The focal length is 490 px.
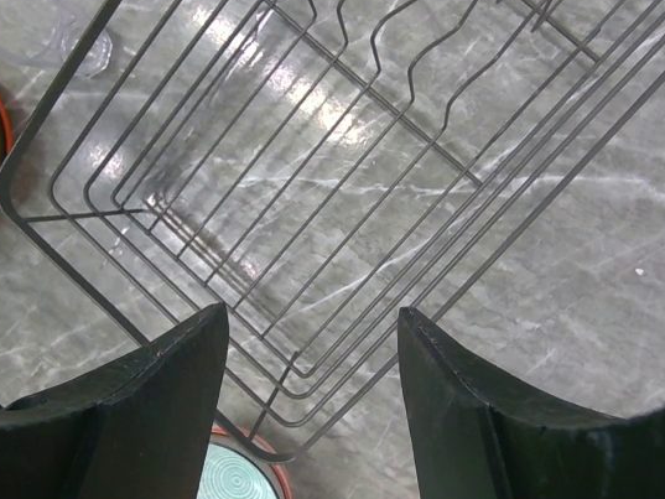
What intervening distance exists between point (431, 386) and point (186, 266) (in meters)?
0.334

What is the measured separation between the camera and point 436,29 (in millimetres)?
357

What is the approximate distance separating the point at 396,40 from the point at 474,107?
0.076 meters

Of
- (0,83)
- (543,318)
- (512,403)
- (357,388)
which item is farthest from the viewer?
(0,83)

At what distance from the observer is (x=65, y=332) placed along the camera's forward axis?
0.425 meters

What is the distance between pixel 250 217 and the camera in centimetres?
39.0

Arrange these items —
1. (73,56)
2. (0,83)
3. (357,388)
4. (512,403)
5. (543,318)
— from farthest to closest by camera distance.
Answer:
1. (0,83)
2. (357,388)
3. (543,318)
4. (73,56)
5. (512,403)

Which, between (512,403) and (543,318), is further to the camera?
(543,318)

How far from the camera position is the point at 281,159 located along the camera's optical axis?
38.3 cm

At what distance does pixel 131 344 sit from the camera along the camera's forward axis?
416 millimetres

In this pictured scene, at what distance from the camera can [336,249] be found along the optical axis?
380 millimetres

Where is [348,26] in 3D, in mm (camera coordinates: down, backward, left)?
(-167, -366, -12)

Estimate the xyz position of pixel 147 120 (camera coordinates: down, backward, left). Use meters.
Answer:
(-0.105, -0.397, 0.151)

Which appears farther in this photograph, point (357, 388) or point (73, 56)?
point (357, 388)

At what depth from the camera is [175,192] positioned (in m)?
0.398

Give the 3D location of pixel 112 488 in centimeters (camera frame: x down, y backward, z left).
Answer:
(3.6, -7.2, 3.3)

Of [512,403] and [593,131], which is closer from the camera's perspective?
[512,403]

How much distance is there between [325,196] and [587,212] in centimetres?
19.2

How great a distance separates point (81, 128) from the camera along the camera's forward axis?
16.02 inches

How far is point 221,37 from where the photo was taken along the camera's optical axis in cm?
38.2

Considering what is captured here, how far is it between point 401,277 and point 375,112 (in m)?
0.127

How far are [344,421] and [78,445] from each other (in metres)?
0.351

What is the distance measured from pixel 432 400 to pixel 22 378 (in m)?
0.464
